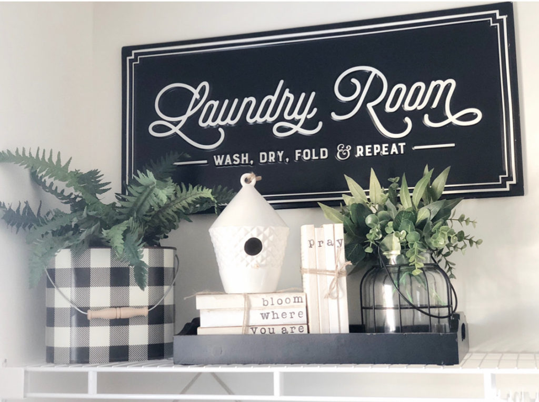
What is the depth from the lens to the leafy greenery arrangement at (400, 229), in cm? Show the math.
Edges: (332, 221), (474, 221)
Real size across the view ~ 28.2 cm
Apparent size = 474 - 332 = 142 px
Focal length ~ 640 px
Distance = focal length * real size / apparent size = 640 * 28.2 / 142 = 127.1 cm
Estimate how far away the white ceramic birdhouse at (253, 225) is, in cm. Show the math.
Edges: (244, 173), (273, 292)
Real size across the view ~ 24.0 cm
Apparent size = sqrt((273 - 244)**2 + (292 - 173)**2) = 122 px
Distance = focal length * real size / apparent size = 640 * 24.0 / 122 = 125.9 cm
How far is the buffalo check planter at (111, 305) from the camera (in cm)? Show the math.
Edges: (45, 305), (174, 305)
Real size across the view ~ 25.9 cm
Apparent size = 174 - 45 = 129 px
Distance = focal length * real size / apparent size = 640 * 25.9 / 129 = 128.5 cm
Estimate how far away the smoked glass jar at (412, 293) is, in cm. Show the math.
Edges: (359, 293), (456, 293)
Real size across the view ~ 18.0 cm
Apparent size = 456 - 359 = 97 px
Distance = focal length * real size / apparent size = 640 * 18.0 / 97 = 118.8 cm
